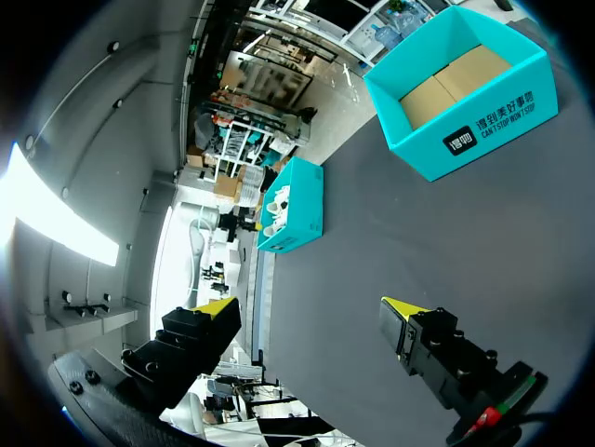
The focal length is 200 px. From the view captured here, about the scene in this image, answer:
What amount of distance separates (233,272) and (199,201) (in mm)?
3470

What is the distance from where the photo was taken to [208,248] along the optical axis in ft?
12.658

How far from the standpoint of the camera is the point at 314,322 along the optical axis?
23.80 inches

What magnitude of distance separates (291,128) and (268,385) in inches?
151.74

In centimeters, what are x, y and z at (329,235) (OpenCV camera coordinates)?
(6.3, 1.9, 64.3)

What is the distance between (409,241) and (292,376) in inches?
27.67

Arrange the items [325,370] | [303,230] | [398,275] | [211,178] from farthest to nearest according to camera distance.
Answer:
[211,178]
[303,230]
[325,370]
[398,275]

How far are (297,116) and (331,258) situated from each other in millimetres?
3579

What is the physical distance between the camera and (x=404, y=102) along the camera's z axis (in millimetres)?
416

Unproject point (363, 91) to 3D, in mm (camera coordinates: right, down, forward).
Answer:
(707, -1815, 2046)

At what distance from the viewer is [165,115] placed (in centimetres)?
253.7

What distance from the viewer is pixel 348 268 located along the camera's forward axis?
1.726 ft

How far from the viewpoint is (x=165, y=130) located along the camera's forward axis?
2.879 metres

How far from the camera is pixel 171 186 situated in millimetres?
4252

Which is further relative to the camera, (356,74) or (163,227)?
(163,227)

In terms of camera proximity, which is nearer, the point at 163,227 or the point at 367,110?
the point at 367,110

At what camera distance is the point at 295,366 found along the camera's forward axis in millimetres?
643

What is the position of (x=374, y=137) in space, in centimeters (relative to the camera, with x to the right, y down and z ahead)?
(19.5, -28.2, 53.0)

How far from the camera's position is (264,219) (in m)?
0.977

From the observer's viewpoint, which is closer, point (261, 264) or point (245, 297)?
point (261, 264)

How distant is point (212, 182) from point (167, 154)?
60.82 inches

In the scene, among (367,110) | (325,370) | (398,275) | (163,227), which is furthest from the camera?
(163,227)

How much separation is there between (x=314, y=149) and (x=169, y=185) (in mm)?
4096
